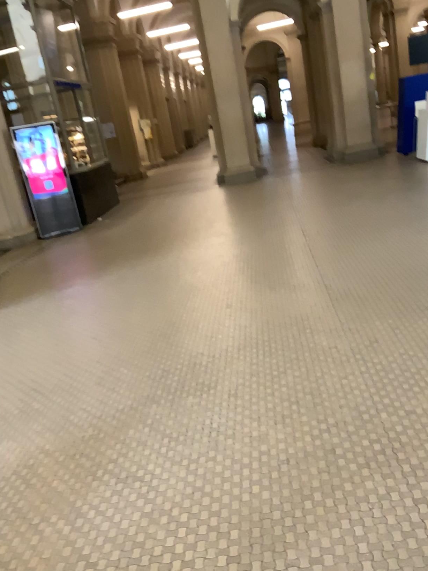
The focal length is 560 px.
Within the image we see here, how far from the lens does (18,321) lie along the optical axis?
16.3 feet

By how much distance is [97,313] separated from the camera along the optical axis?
478 centimetres

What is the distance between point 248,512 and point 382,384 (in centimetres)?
108

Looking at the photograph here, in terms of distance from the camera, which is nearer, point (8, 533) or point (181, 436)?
point (8, 533)

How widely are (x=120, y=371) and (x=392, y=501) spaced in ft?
6.57

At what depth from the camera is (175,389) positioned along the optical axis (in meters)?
3.17

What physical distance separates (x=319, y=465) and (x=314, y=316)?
5.50 feet

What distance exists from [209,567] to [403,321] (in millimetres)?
2167

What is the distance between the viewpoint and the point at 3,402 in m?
3.44

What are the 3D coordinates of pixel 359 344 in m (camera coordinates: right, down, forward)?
(0.86, 0.35, 3.30)

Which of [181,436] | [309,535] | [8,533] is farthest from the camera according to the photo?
[181,436]

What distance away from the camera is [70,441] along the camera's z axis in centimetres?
282

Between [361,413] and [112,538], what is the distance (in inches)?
48.6

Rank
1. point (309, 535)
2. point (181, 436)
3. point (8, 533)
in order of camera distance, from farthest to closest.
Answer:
point (181, 436)
point (8, 533)
point (309, 535)

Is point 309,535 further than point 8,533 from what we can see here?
No

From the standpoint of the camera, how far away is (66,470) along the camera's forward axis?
2.57 m

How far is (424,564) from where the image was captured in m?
1.73

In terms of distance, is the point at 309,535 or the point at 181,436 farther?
the point at 181,436

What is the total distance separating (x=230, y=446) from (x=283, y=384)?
1.98 ft

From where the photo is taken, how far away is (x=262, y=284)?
4698 millimetres

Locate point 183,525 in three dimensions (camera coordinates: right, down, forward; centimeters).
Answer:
(-11, 90, 208)

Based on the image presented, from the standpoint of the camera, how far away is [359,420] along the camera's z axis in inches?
99.9

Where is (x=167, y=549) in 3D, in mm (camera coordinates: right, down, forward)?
(-164, 941, 1983)
